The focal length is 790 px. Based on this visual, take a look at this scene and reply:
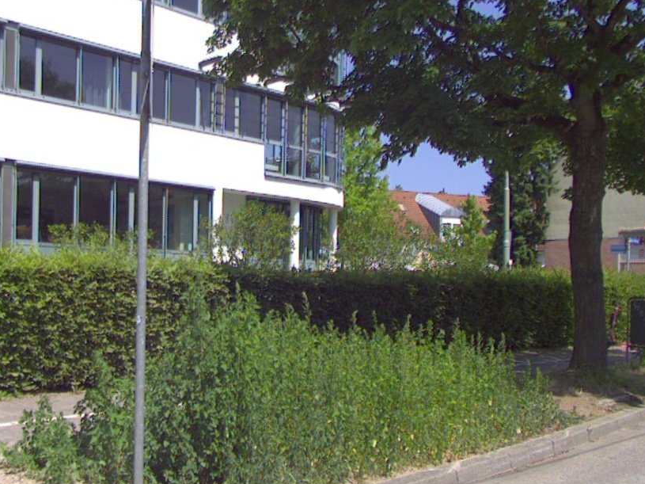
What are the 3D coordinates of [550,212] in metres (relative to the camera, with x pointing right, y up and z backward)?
(15.98, 1.92, -62.20)

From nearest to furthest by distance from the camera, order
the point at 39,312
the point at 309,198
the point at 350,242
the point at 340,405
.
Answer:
the point at 340,405 < the point at 39,312 < the point at 350,242 < the point at 309,198

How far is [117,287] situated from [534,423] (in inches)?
203

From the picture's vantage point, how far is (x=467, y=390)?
7.96 metres

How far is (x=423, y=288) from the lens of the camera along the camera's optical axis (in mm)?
15832

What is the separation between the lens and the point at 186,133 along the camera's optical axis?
21.8 m

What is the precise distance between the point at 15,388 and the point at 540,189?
186 feet

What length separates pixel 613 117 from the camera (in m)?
15.3

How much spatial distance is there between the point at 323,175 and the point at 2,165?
12.0 meters

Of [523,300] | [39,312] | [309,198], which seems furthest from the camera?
[309,198]

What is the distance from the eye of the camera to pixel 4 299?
8.69 meters

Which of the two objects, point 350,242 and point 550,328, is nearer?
point 550,328

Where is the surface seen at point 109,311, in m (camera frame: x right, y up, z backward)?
(-2.75, -0.86, -9.89)

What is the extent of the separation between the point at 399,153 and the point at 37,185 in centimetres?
1430

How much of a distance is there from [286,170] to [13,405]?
1748cm

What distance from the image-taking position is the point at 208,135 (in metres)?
22.5

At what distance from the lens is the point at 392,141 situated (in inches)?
420

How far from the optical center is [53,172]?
18250mm

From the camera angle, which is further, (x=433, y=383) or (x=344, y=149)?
(x=344, y=149)

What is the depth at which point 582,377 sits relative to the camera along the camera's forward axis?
12537 millimetres

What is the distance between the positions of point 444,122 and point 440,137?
2.33ft

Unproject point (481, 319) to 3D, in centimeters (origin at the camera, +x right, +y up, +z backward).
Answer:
(322, -159, -1755)

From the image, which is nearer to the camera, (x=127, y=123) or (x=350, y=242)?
(x=127, y=123)
